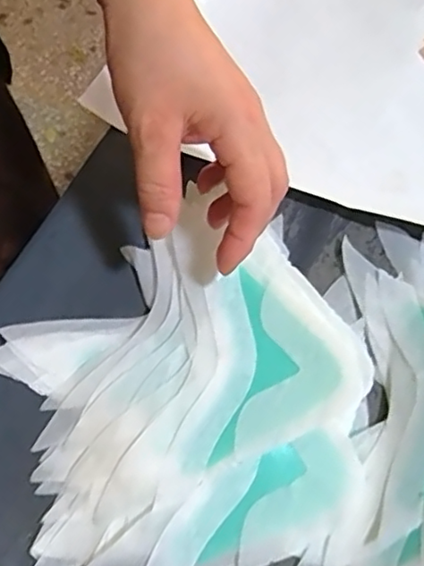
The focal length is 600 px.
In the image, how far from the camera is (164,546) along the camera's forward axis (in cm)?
32.0

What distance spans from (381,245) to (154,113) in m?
0.194

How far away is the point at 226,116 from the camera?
286 mm

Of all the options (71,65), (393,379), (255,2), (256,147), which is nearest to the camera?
(256,147)

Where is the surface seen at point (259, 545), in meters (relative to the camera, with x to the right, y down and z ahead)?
(0.024, 0.131, 0.313)

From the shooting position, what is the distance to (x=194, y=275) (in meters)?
0.364

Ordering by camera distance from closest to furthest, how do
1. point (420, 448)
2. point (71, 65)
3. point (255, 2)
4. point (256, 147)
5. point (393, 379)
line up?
point (256, 147)
point (420, 448)
point (393, 379)
point (255, 2)
point (71, 65)

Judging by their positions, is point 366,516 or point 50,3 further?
point 50,3

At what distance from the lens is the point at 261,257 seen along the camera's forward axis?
371mm

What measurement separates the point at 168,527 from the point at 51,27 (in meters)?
1.512

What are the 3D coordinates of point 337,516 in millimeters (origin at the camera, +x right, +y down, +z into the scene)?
(64, 119, 322)

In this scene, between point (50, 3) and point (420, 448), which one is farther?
point (50, 3)

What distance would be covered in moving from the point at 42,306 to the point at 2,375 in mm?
48

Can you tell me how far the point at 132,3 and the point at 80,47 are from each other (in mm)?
1326

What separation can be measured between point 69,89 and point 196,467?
1.300 metres

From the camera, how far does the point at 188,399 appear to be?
1.103 ft

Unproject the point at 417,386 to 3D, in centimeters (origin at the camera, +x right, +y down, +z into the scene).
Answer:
(11.6, 5.8, 34.8)

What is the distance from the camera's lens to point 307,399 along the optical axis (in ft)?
1.080

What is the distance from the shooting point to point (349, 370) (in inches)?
13.15

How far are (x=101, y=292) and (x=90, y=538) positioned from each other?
0.142m

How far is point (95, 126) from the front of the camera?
1.353 m

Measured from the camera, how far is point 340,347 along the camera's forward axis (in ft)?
1.123

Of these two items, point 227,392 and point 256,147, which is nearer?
point 256,147
